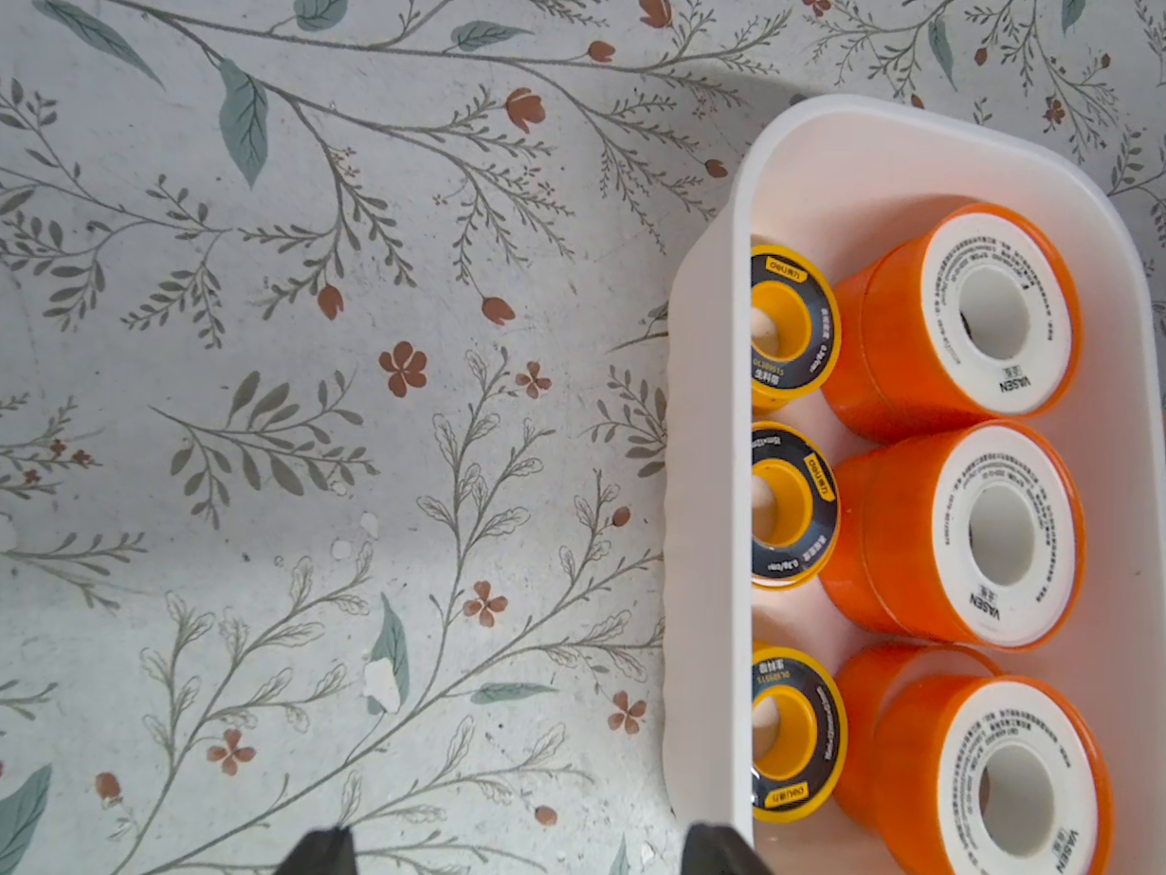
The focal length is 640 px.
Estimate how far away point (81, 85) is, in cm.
19.8
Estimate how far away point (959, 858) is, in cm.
19.5
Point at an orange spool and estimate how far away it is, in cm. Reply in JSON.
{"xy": [962, 311], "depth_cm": 23.3}
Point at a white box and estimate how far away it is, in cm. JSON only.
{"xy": [855, 173], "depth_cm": 22.0}
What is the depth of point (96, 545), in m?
0.187
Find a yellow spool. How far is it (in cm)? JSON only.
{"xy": [792, 296], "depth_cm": 22.7}
